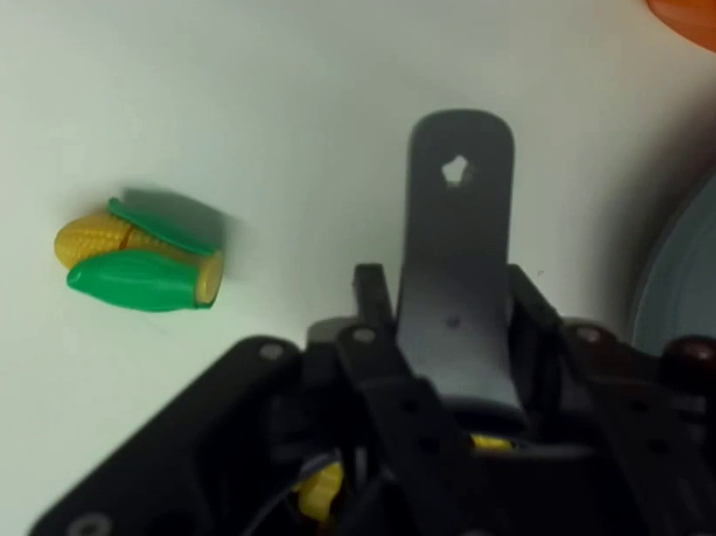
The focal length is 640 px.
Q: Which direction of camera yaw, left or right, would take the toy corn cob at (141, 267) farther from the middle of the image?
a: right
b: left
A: a
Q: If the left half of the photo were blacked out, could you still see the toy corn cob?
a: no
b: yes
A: a
